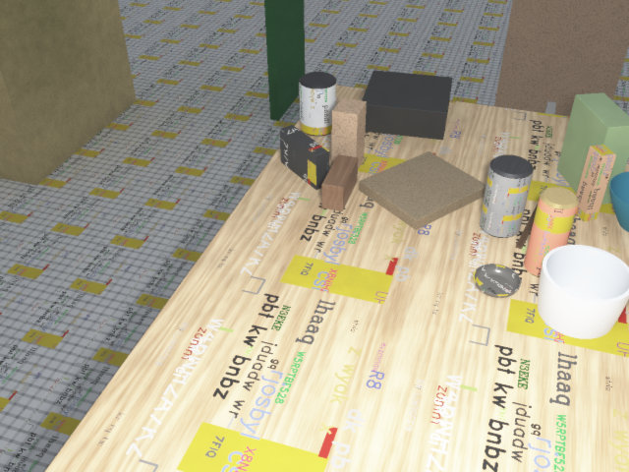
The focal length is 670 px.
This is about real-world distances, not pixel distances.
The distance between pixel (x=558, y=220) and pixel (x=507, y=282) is 0.12 metres.
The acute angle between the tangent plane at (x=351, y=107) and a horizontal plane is 0°.
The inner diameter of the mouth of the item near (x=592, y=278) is 0.11 metres.
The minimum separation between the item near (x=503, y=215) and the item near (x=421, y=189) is 0.04 metres.
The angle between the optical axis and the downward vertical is 52°.
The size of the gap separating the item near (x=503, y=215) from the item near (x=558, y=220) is 0.05 metres.
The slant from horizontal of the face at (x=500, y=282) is 0°.
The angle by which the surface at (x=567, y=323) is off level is 83°.
